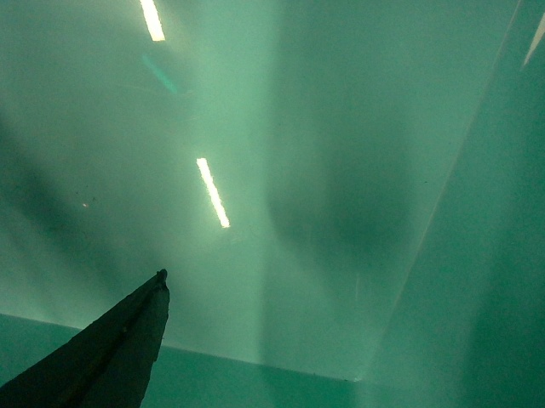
Check if the spot at pixel 291,72 is closer to camera than the spot at pixel 226,263. Write 1 for yes and 0 for no. 1
Assess if the spot at pixel 335,118 is at a larger distance from the camera than the spot at pixel 207,268. Write 1 for yes and 0 for no. 0
Is the spot at pixel 307,261 or is the spot at pixel 216,75 the farther one from the camera? The spot at pixel 307,261.
Find the depth of the spot at pixel 255,267. Measure in meters. Approx. 0.155m.
